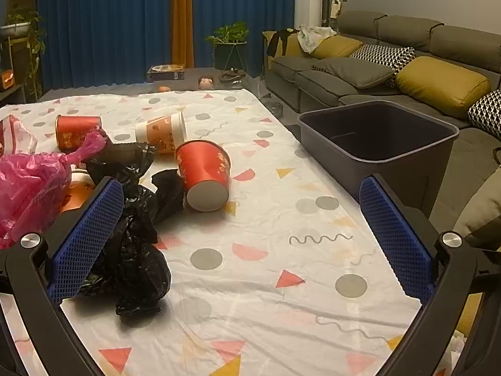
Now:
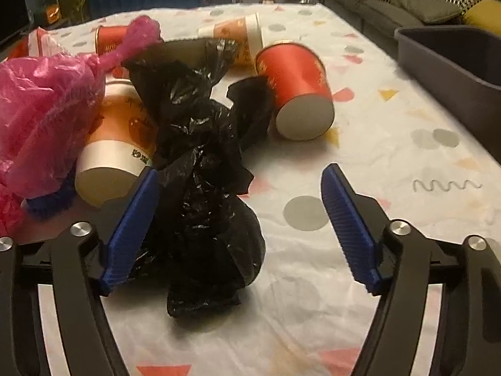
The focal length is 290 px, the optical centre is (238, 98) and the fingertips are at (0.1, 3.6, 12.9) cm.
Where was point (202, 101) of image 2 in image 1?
[132, 187]
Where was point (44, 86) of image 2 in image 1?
[34, 175]
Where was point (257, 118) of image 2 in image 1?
[171, 198]
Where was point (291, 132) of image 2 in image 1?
[198, 206]
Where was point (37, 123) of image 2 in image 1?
[31, 199]
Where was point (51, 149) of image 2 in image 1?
[40, 215]
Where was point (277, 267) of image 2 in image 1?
[184, 291]
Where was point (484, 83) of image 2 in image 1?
[357, 159]
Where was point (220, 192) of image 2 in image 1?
[141, 241]
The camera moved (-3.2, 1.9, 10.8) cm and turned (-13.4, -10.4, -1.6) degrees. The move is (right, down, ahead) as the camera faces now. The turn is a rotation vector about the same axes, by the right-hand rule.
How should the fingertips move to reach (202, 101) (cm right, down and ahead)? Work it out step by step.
Match in image 1: (132, 187)
Lens distortion: too large to triangulate
Estimated depth ≈ 16.2 cm
Right of the camera = (x - centre x) · depth / focal length = (202 - 238) · 16.2 / 290 = -2.0 cm
Down from the camera = (y - centre y) · depth / focal length = (101 - 98) · 16.2 / 290 = 0.2 cm
Offset = (right, down, depth) - fingertips = (-2.0, 0.2, 16.2) - (0.1, 3.6, 12.9) = (-2.1, -3.4, 3.3) cm
Between the fingers? no
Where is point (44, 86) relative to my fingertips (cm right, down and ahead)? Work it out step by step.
Match in image 1: (34, 175)
Lens distortion: too large to triangulate
Estimated depth ≈ 15.1 cm
Right of the camera ≈ -12.1 cm
Down from the camera ≈ -0.7 cm
Offset = (right, down, depth) - fingertips = (-12.1, -0.7, 15.1) - (0.1, 3.6, 12.9) = (-12.2, -4.3, 2.2) cm
Between the fingers? no
